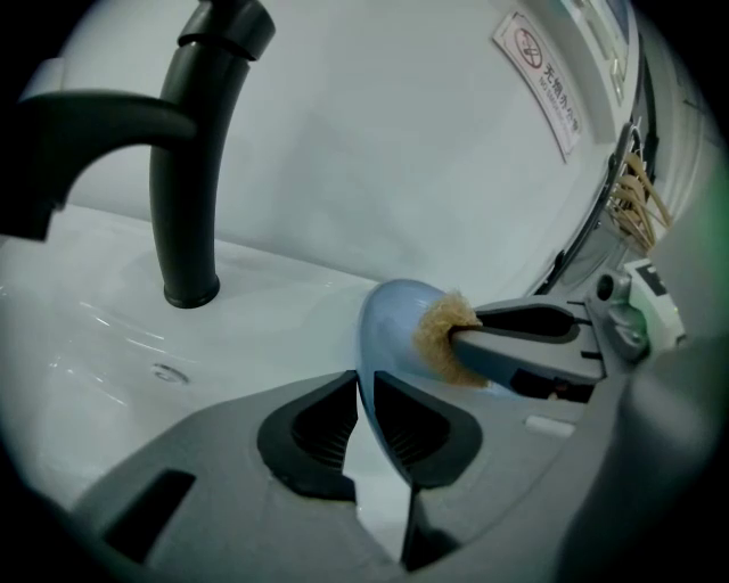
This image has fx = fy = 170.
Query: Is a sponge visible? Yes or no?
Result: yes
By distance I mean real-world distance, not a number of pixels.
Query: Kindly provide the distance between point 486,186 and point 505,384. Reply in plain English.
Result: Around 24.2 cm, point to point.
